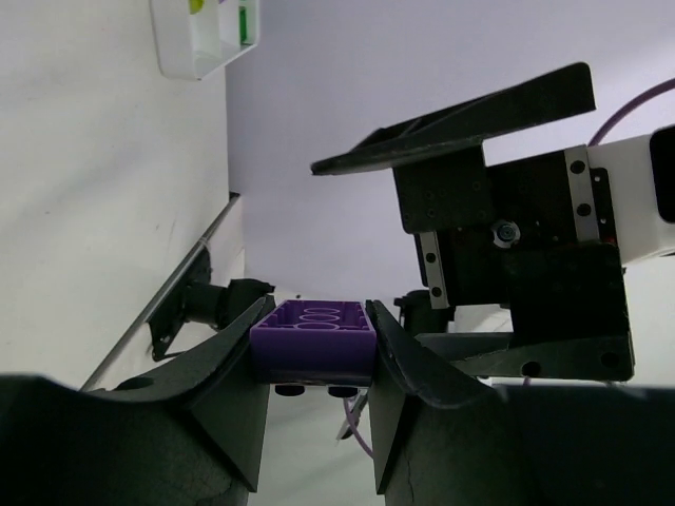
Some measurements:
What's the depth of the surface at <59, 371> in this frame? I need it in cm. Use a full sentence.
The distance between the lens and the surface at <59, 371> is 38.9 cm.

Can you tell how far the purple lego at <313, 339> is from the camera? I need it in cm. Use a full sentence.
The purple lego at <313, 339> appears at a camera distance of 10.1 cm.

How far off is the surface at <143, 275> from whoever took this picture? I need it in cm. Use a full sentence.
In this image, the depth of the surface at <143, 275> is roughly 52.3 cm.

Find which of the surface at <550, 90> and the surface at <156, 196> lies farther from the camera. Use a full sentence.
Between the surface at <550, 90> and the surface at <156, 196>, the more distant from the lens is the surface at <156, 196>.

